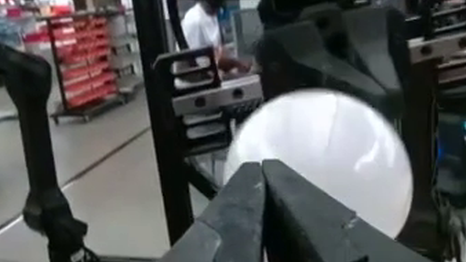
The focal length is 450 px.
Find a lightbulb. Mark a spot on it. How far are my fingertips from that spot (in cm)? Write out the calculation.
Where the fingertips would meet: at (259, 184), depth ≈ 10.9 cm
Lightbulb: at (317, 131), depth ≈ 12.6 cm
Ahead = object depth − fingertip depth = 12.6 − 10.9 = 1.7 cm
Right of the fingertips ≈ 1.8 cm
Down from the fingertips ≈ -1.2 cm
Total distance = √(ahead² + right² + down²) = √(1.7² + 1.8² + (-1.2)²) = 2.8 cm
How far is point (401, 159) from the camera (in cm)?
12.2
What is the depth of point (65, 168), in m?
3.333
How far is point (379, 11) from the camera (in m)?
0.203
